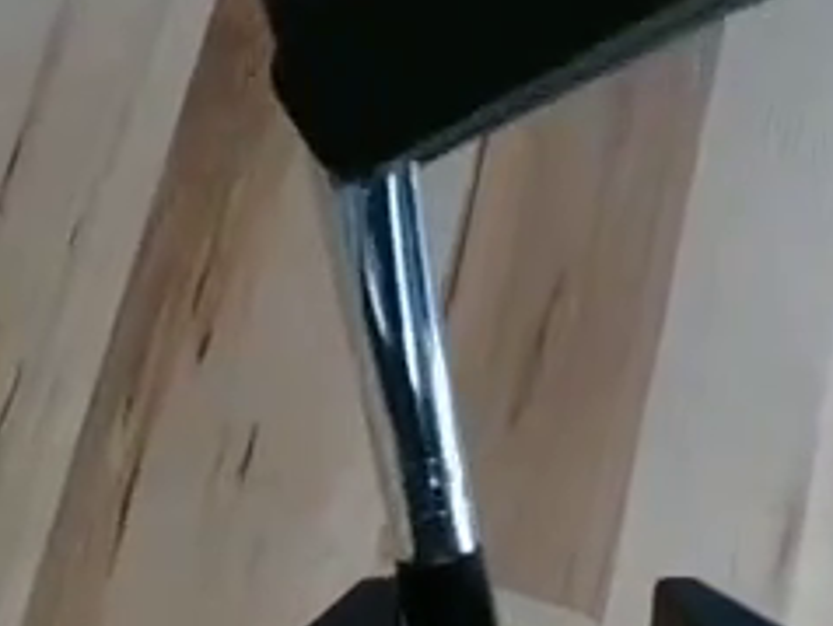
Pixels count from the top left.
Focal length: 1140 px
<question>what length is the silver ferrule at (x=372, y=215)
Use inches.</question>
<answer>Around 1.2 in</answer>
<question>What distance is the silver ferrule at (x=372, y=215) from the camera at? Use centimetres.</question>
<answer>Around 9.0 cm</answer>
